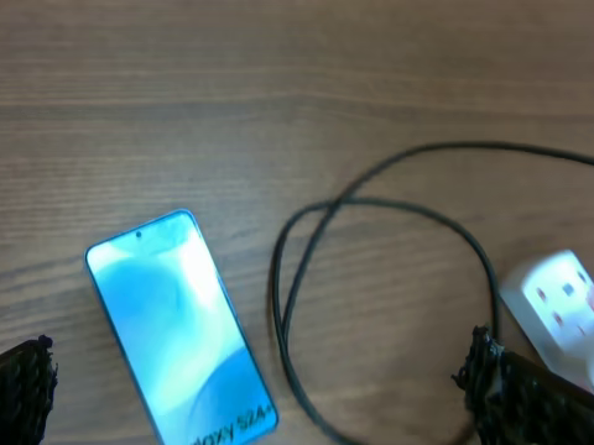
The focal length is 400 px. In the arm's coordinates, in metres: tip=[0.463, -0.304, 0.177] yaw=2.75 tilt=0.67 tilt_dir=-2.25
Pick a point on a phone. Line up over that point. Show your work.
Phone: at (168, 309)
Where the gripper would land: (188, 322)
Error right in the image ≈ -0.013 m
Error up in the image ≈ 0.008 m
Image right, in the arm's axes = (cos(yaw), sin(yaw)) = (cos(2.75), sin(2.75)) = (-0.924, 0.382)
Image up, in the arm's axes = (-sin(yaw), cos(yaw)) = (-0.382, -0.924)
Move = error right × image right + error up × image up = -0.013 × (-0.924, 0.382) + 0.008 × (-0.382, -0.924) = (0.009, -0.012) m
New position = tip + move = (0.463, -0.304) + (0.009, -0.012) = (0.472, -0.316) m
Distance to move = √(0.009² + (-0.012)²) = 0.015 m
Already lined up (within 0.02 m)? 0.015 < 0.02, so yes
